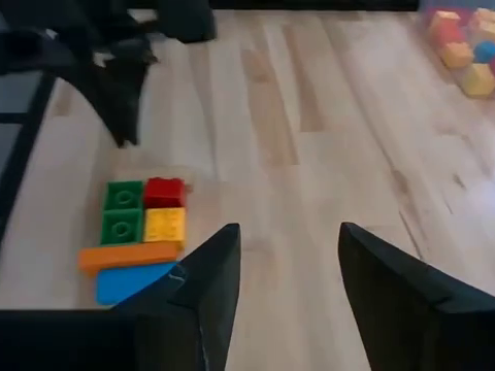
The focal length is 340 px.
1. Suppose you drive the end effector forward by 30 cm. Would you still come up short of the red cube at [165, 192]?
no
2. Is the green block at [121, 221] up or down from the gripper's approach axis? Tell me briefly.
It's down.
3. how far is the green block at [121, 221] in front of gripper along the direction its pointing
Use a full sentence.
Projected onto the approach axis, the distance from the fingertips to the green block at [121, 221] comes to 0.157 m.
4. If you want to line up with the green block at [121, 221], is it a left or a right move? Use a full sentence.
Relative to the end effector, the green block at [121, 221] falls on the left.
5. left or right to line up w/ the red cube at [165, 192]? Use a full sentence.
Relative to the gripper, the red cube at [165, 192] is on the left.
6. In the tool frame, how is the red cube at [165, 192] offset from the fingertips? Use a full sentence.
Go 0.097 m to the left, 0.053 m down and 0.173 m forward.
